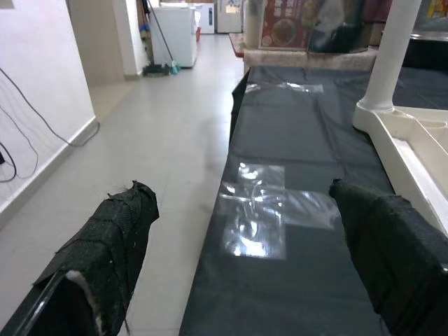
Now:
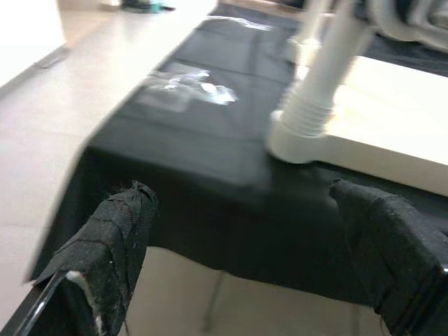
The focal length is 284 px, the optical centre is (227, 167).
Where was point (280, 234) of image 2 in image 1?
out of view
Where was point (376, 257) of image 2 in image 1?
on the gripper
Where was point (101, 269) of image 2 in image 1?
on the gripper
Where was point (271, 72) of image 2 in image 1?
[356, 153]
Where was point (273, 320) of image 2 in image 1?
out of view
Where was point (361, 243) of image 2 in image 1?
on the gripper
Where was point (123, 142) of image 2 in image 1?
out of view
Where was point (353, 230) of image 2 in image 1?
on the gripper
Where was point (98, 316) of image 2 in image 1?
on the gripper
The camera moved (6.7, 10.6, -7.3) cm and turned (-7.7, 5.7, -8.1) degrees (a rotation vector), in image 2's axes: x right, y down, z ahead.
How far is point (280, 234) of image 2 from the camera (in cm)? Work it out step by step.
Match in image 1: out of view, so can't triangulate
Depth ≈ 23.8 cm
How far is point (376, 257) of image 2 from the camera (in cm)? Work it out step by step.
Match in image 1: it moves with the camera, so can't triangulate
Depth ≈ 7.6 cm
